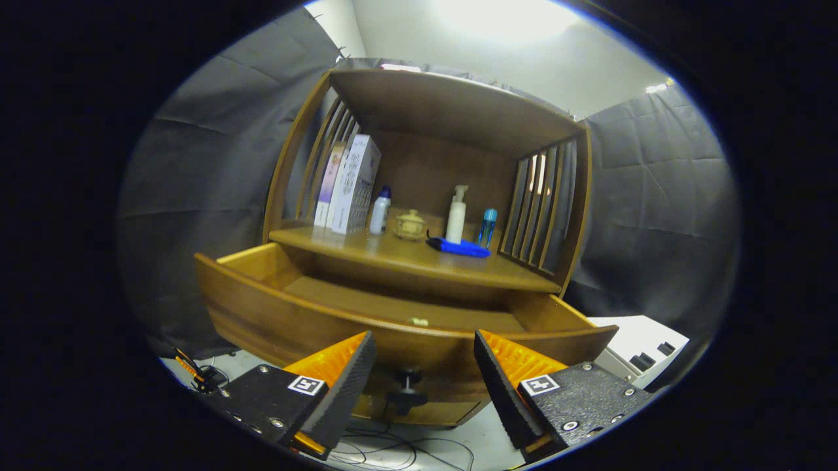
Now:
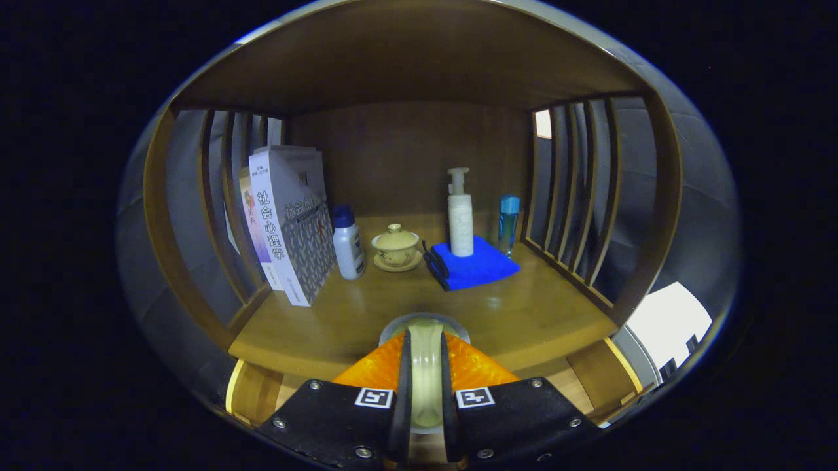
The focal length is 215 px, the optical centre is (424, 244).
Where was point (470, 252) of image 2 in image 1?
[458, 242]
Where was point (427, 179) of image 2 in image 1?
[440, 193]
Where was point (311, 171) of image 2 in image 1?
[375, 162]
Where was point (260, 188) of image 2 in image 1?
[356, 152]
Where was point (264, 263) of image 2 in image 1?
[321, 202]
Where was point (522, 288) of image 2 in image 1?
[489, 261]
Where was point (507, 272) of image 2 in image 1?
[481, 252]
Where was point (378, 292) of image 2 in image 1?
[392, 241]
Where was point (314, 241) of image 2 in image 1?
[361, 201]
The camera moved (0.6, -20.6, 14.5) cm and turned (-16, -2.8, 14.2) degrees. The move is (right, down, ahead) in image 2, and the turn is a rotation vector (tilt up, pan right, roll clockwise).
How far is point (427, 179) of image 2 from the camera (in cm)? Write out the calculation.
Match in image 1: (440, 193)
Lens distortion: too large to triangulate
Depth ≈ 41.5 cm
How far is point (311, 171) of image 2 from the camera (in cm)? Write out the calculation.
Match in image 1: (375, 162)
Lens distortion: too large to triangulate
Depth ≈ 29.9 cm
